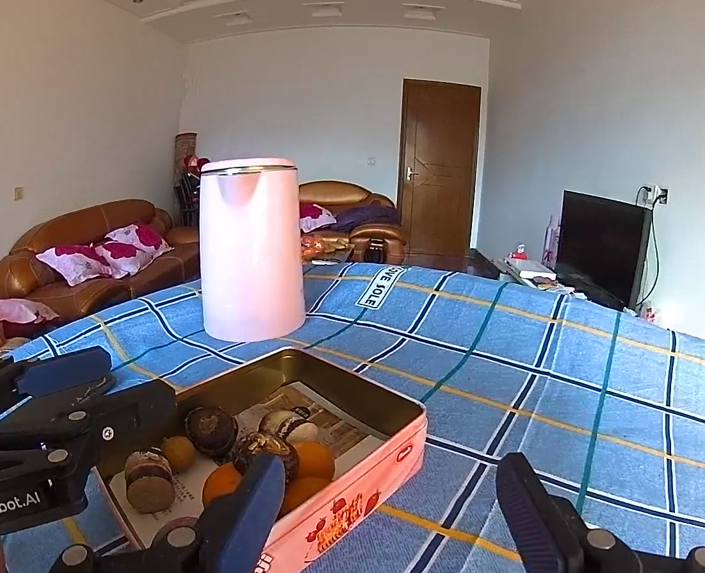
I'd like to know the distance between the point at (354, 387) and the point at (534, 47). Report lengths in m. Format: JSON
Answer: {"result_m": 3.469}
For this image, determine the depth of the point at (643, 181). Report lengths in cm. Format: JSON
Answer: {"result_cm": 143.1}
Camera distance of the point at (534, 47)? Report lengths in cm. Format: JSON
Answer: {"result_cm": 260.4}
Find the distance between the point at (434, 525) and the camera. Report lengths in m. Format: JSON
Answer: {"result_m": 0.199}
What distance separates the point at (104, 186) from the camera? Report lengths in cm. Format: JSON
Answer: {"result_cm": 303.2}
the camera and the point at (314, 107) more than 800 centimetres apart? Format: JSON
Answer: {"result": false}
